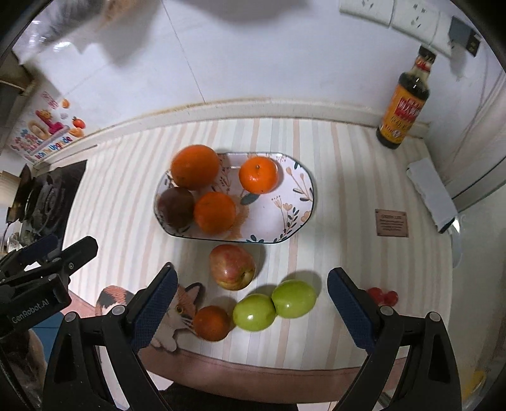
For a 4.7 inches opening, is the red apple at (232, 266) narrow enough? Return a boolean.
True

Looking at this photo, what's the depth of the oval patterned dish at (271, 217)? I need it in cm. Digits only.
31

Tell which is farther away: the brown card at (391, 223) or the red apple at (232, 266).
brown card

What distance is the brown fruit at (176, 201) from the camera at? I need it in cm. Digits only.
28

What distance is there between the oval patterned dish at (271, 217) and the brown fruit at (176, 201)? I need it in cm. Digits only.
15

